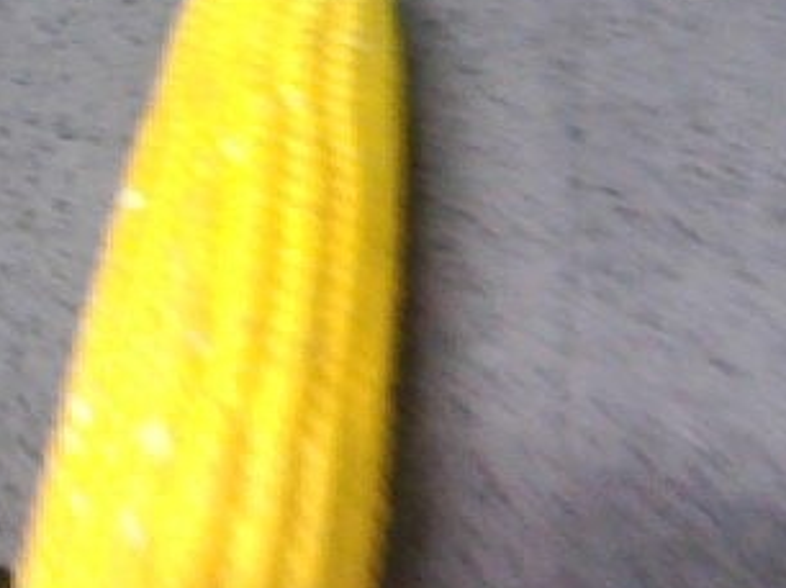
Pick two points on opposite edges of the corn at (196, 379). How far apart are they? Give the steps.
Real span ≈ 4.8 cm
Endpoints: (70, 369), (387, 396)
Span in pixels = √((387 − 70)² + (396 − 369)²) = 318 px
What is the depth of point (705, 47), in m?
0.254
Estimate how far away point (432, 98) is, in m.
0.254
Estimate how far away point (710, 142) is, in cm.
24.5
